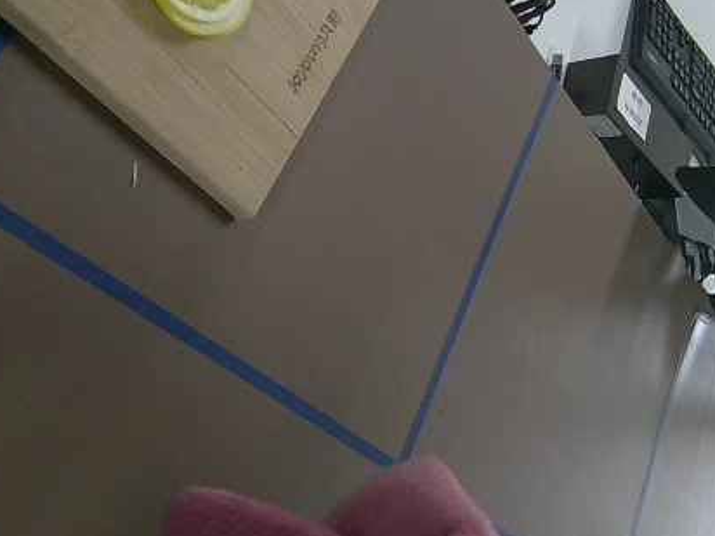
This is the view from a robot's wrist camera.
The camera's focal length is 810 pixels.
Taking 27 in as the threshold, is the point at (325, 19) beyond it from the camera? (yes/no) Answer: No
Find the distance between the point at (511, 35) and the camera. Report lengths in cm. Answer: Around 70.4 cm.
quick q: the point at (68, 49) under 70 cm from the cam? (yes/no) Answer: Yes
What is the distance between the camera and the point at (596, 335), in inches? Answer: It's about 32.0 in away.
